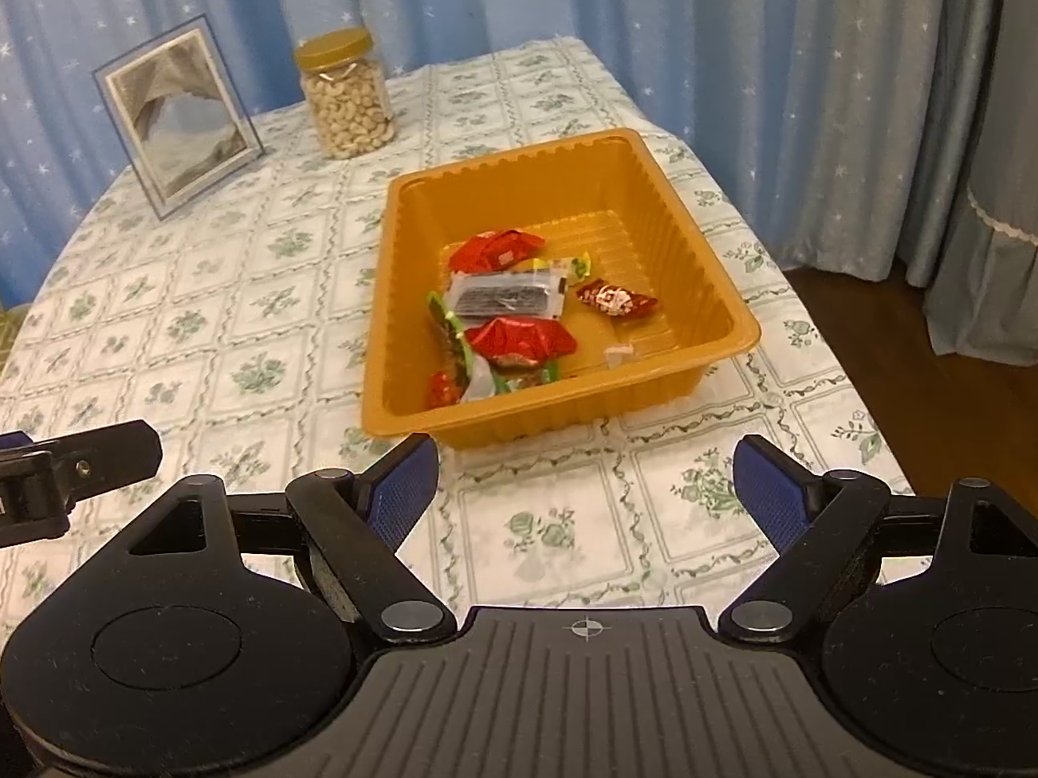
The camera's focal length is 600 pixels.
Operator: Quick check: the orange basket wider than 28cm?
Robot: no
Operator: Where along the depth axis is the red candy wrapper at (492, 251), counting from the camera?
Robot: roughly 45.7cm
